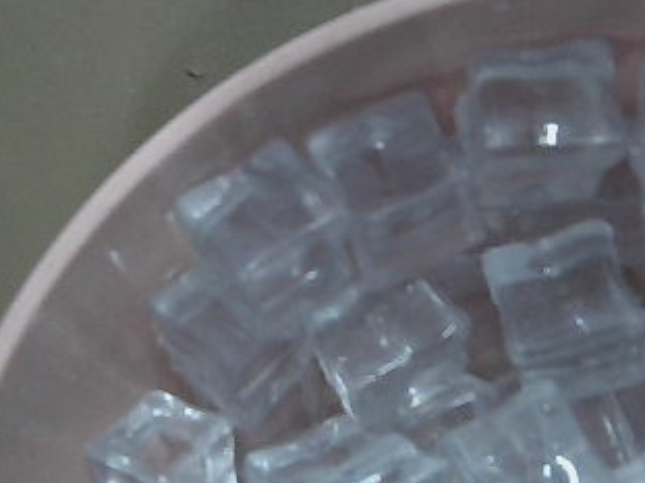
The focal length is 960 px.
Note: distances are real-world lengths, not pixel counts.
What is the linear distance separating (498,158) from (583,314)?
32 millimetres

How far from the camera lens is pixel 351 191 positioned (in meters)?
0.159

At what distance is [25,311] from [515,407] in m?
0.082

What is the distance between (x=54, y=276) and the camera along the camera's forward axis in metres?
0.137

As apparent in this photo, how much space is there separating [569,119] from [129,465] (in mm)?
98

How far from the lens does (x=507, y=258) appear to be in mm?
168

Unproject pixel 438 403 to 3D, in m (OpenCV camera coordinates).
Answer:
(0.020, 0.028, 0.168)

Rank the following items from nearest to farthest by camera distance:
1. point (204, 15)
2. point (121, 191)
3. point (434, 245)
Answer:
1. point (121, 191)
2. point (434, 245)
3. point (204, 15)

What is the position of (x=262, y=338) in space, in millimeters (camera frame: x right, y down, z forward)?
(-10, 17, 166)

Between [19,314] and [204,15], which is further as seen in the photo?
[204,15]

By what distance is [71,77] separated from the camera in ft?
0.775

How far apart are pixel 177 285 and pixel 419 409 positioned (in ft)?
0.155

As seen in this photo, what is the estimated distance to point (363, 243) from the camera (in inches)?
6.39

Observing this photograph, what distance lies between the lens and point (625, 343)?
0.542 feet

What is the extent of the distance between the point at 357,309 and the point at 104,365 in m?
0.044

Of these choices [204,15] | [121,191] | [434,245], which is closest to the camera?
[121,191]

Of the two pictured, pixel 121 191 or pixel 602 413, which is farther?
pixel 602 413

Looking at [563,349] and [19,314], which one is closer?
[19,314]

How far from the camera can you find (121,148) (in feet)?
0.772

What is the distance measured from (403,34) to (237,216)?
4.0 cm

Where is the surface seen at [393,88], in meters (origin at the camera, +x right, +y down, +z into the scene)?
(0.011, -0.024, 0.152)

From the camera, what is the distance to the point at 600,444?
0.165 m

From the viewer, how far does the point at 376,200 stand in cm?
16.0
